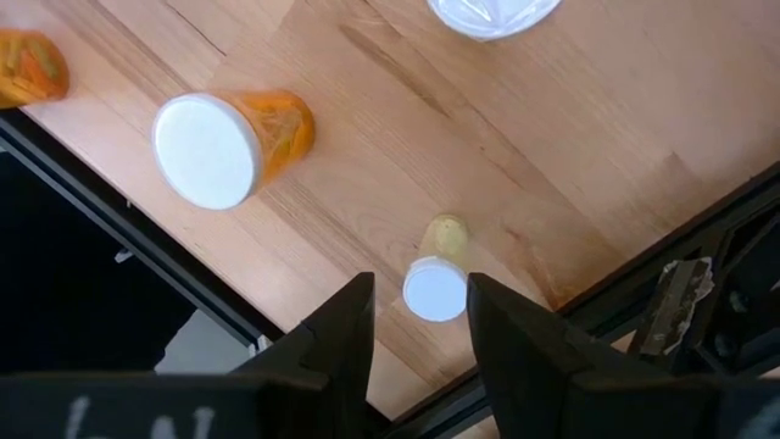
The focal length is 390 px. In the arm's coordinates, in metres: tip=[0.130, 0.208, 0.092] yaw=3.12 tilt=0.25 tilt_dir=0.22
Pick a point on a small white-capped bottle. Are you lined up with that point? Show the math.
Small white-capped bottle: pixel (438, 279)
Spot straight below the gripper: (457, 179)
Gap right in the image ≈ -0.001 m
Gap up in the image ≈ -0.021 m
Image right, in the arm's axes = (cos(yaw), sin(yaw)) = (cos(3.12), sin(3.12)) = (-1.000, 0.022)
Image up, in the arm's axes = (-sin(yaw), cos(yaw)) = (-0.022, -1.000)
Move = gap right × image right + gap up × image up = -0.001 × (-1.000, 0.022) + (-0.021) × (-0.022, -1.000) = (0.001, 0.021) m
Target = tip + move = (0.130, 0.208) + (0.001, 0.021) = (0.131, 0.229) m
Distance to move = √(0.001² + 0.021²) = 0.021 m
Lined up (within 0.02 m)? 0.021 ≥ 0.02, so no
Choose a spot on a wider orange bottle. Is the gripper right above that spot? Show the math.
Wider orange bottle: pixel (228, 142)
Spot straight below the gripper: (457, 179)
Gap right in the image ≈ -0.078 m
Gap up in the image ≈ 0.029 m
Image right, in the arm's axes = (cos(yaw), sin(yaw)) = (cos(3.12), sin(3.12)) = (-1.000, 0.022)
Image up, in the arm's axes = (-sin(yaw), cos(yaw)) = (-0.022, -1.000)
Move = gap right × image right + gap up × image up = -0.078 × (-1.000, 0.022) + 0.029 × (-0.022, -1.000) = (0.077, -0.031) m
Target = tip + move = (0.130, 0.208) + (0.077, -0.031) = (0.207, 0.177) m
Distance to move = √(0.077² + (-0.031)²) = 0.083 m
Lined up (within 0.02 m)? 0.083 ≥ 0.02, so no
